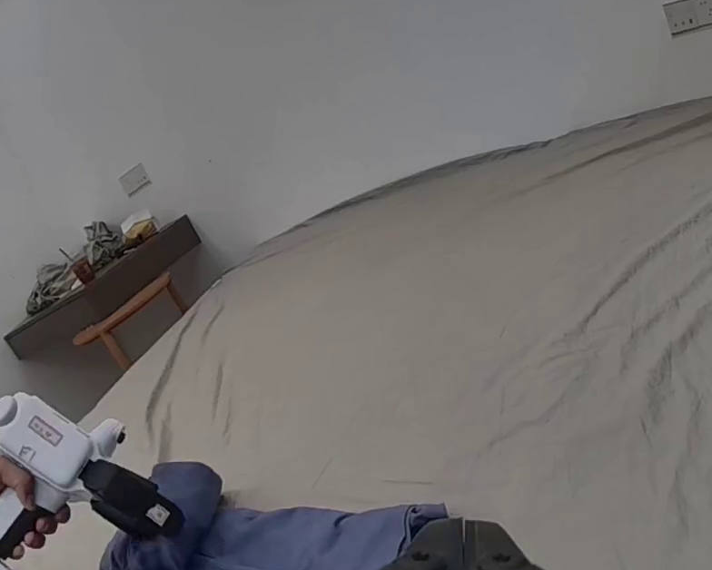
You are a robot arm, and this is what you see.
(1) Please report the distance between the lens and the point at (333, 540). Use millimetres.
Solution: 462 mm.
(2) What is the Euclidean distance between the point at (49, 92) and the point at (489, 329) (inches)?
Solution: I get 95.0 in.
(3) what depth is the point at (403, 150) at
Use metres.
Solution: Close to 1.681 m.
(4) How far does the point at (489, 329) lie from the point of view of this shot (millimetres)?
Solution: Close to 693 mm.
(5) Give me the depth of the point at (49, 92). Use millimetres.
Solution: Estimated at 2131 mm.
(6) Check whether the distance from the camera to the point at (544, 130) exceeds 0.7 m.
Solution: yes
